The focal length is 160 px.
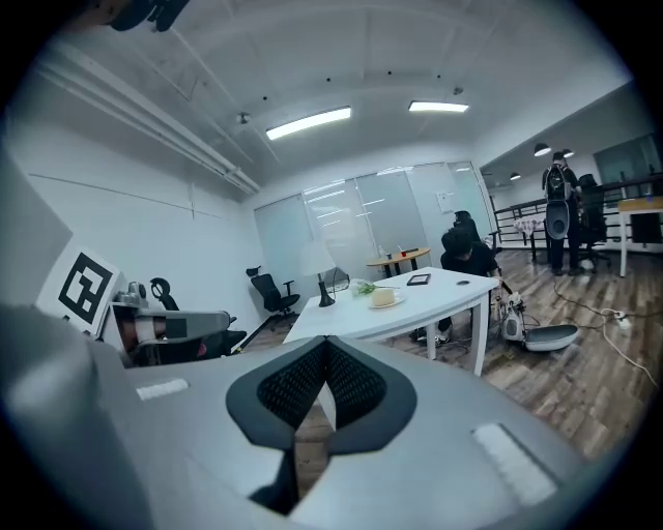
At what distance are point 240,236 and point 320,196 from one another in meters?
1.712

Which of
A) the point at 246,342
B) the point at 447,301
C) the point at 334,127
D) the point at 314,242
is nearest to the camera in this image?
the point at 447,301

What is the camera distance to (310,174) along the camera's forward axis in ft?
9.363

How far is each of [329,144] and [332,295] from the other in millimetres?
3147

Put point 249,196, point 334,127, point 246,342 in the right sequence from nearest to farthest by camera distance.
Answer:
point 246,342 < point 334,127 < point 249,196

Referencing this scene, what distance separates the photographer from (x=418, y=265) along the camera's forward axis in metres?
2.786

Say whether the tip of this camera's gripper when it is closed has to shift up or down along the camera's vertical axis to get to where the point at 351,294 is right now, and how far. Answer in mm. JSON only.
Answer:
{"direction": "down", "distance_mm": 147}

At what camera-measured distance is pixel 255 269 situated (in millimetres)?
2834

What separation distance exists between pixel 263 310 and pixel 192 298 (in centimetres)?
155.9

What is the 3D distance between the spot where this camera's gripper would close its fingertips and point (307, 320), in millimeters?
636

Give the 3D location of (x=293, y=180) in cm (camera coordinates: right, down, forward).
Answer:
(-72.3, -159.7, 288.1)

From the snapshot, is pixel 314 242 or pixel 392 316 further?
pixel 314 242

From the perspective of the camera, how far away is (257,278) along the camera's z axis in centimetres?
265.4

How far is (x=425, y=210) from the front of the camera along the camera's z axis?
274.6cm

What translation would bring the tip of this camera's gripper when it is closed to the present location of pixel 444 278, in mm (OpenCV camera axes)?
(588, 39, 582)

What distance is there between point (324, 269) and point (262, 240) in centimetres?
263.4

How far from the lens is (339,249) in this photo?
2.895 metres

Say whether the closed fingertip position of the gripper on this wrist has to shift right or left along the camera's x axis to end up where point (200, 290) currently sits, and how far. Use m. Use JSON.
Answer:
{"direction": "left", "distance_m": 1.581}

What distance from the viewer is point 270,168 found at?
113.65 inches

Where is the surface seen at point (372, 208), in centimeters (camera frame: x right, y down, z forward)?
(79.7, -98.6, 282.1)

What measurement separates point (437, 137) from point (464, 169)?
96.0cm

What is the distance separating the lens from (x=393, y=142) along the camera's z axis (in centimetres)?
269.2

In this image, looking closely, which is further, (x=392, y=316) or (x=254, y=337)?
(x=254, y=337)

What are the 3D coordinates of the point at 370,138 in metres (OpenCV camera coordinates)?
(0.832, -2.541, 2.710)

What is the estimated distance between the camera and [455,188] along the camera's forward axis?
2.672 m

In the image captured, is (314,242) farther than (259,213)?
No

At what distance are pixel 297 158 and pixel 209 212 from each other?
1973mm
